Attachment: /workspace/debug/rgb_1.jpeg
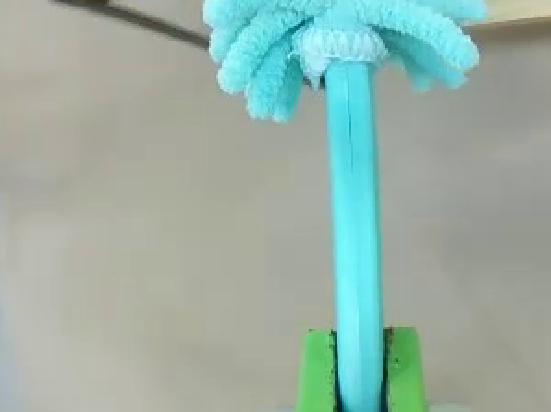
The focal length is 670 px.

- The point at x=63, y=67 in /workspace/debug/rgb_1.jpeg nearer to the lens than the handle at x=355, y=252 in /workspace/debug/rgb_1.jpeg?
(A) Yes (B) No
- (B)
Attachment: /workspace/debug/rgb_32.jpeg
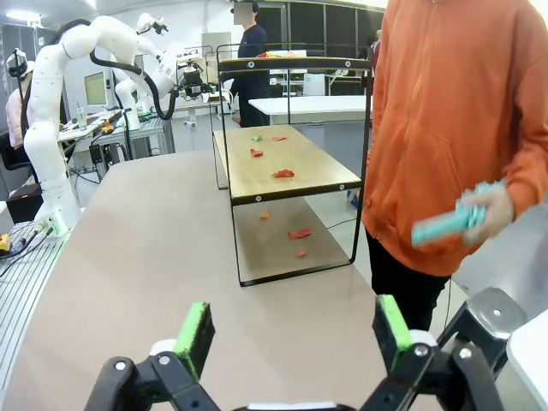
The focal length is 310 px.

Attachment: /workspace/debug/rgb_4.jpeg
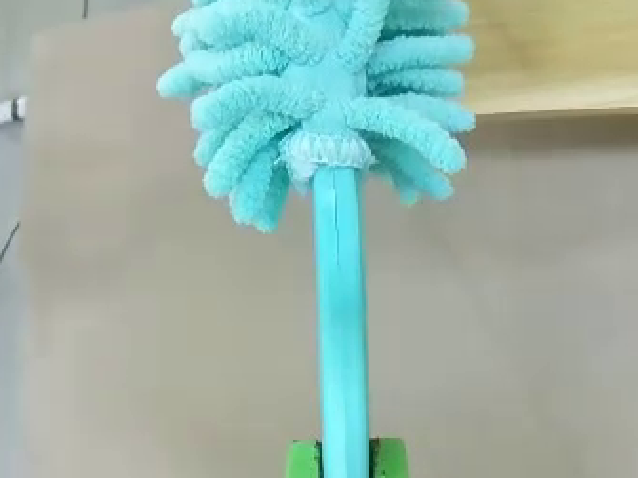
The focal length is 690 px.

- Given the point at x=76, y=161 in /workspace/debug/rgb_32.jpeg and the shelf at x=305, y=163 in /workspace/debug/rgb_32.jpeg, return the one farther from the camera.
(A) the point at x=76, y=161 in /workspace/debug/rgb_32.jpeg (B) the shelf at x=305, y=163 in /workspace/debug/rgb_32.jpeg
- (A)
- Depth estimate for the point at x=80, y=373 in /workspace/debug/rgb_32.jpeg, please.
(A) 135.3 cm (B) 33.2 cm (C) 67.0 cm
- (B)
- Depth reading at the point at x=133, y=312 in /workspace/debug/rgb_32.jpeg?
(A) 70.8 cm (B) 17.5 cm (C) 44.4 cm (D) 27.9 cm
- (C)
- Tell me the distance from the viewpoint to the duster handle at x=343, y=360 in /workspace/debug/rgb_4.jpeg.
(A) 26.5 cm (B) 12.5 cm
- (B)
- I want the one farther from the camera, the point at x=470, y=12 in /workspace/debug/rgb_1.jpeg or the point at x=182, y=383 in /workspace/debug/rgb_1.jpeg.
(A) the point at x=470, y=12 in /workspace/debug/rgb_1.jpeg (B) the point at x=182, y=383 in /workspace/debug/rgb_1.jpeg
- (B)
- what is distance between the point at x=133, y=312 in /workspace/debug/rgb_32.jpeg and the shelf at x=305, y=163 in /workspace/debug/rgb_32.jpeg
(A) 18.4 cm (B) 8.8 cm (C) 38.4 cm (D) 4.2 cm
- (C)
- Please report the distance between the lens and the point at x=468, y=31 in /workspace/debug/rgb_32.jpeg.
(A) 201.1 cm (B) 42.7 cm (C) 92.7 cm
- (B)
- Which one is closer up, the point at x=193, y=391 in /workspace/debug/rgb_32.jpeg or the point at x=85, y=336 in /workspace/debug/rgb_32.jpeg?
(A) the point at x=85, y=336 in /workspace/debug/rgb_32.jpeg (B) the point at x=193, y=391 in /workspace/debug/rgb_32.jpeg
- (B)
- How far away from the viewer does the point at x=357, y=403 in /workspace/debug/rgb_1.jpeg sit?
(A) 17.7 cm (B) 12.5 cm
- (B)
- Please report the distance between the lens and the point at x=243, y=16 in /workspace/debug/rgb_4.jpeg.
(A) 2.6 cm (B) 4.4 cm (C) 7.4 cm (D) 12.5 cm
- (D)
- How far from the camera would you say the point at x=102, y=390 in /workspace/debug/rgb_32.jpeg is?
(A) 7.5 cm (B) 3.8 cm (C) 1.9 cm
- (A)
